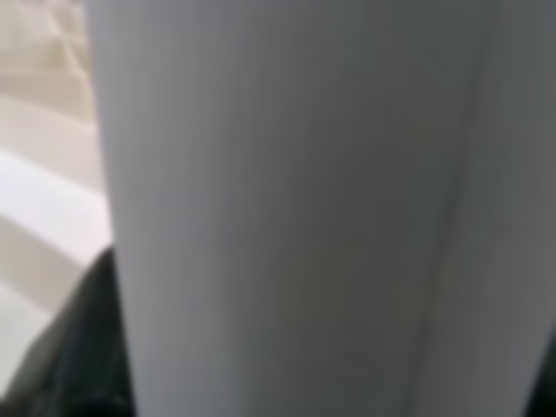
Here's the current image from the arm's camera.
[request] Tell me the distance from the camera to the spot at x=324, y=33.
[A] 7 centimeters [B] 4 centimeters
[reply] B
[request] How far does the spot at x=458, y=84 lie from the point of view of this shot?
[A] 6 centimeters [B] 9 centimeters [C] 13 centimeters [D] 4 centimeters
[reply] D
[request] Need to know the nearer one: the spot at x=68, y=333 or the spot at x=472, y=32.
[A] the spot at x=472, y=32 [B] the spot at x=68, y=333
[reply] A
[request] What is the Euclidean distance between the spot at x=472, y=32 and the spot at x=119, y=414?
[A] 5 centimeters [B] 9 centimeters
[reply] A
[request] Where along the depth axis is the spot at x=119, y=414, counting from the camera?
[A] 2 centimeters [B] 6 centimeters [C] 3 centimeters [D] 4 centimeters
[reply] B
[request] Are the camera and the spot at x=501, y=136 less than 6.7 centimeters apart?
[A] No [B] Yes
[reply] B
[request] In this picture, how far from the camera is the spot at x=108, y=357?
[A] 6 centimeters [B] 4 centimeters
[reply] A
